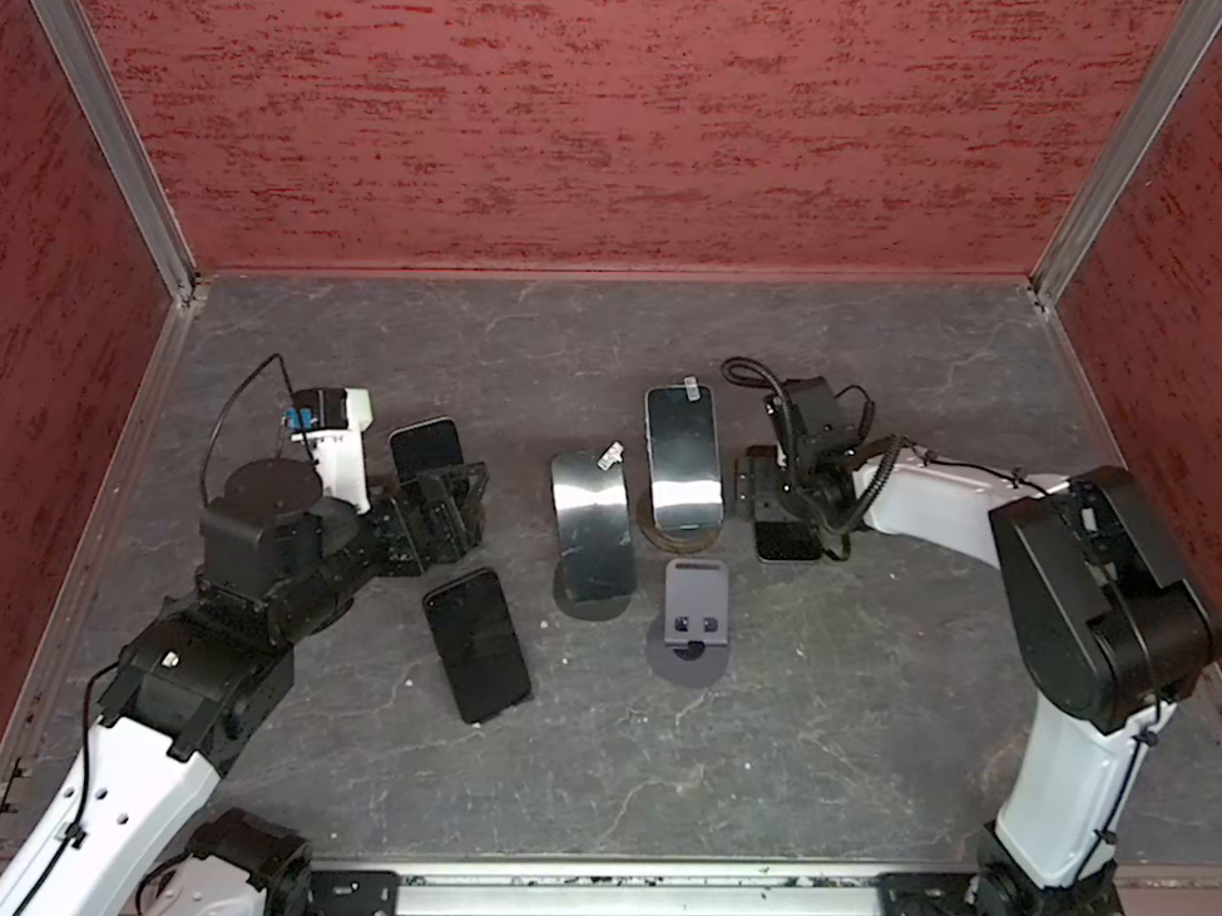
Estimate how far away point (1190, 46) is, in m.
0.987
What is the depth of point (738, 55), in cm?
99.8
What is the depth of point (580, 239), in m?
1.222
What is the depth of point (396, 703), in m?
0.875
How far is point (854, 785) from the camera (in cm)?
83.3
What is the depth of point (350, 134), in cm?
108.6
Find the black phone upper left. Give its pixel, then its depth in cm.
(419, 452), 91.2 cm
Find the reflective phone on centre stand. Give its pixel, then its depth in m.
(595, 578), 0.885 m
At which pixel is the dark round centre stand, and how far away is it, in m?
(597, 610), 0.924 m
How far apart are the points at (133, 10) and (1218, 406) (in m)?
1.219
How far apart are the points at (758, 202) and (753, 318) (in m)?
0.152
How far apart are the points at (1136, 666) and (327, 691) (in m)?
0.686
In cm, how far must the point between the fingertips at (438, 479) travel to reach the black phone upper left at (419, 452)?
17.7
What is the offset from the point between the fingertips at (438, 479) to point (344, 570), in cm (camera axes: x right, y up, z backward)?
-4.4, -4.5, 12.8
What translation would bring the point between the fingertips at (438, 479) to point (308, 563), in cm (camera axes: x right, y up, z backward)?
-5.3, -3.0, 17.7
